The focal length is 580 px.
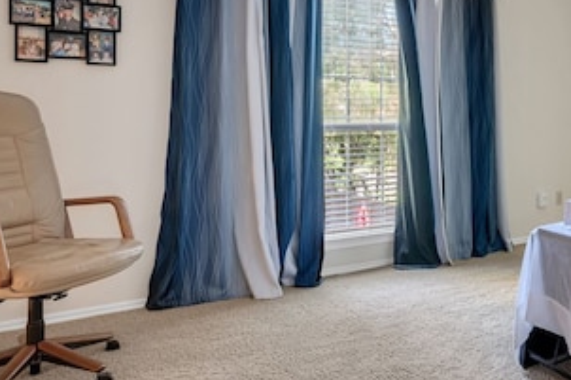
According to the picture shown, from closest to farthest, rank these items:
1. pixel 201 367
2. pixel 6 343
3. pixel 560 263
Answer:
pixel 560 263 → pixel 201 367 → pixel 6 343

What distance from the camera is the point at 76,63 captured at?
3275 mm

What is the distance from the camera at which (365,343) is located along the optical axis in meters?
2.74

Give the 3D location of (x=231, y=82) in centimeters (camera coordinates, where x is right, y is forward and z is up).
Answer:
(-29, 349, 63)

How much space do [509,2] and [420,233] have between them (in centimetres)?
200

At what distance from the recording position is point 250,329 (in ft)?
9.94

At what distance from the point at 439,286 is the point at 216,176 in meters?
1.49

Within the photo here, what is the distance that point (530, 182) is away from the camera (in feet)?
14.7

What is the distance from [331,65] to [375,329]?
1.82 metres

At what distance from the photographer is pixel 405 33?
3.84m

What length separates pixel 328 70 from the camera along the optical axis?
387 centimetres

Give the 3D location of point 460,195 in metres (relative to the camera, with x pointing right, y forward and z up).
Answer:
(1.27, 4.08, -0.04)

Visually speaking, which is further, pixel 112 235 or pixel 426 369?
pixel 112 235

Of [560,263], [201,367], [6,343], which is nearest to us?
[560,263]

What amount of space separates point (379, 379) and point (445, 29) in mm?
2632

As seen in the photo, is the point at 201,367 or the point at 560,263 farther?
the point at 201,367

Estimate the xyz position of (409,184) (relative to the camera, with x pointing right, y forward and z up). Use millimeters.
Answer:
(863, 3950, 39)

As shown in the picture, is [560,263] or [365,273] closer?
[560,263]

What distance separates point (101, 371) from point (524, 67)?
11.9 ft

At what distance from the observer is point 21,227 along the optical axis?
2801 millimetres

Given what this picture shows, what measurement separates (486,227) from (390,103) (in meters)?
1.19

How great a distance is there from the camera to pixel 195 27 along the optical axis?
336cm

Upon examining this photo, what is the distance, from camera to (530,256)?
2300 millimetres
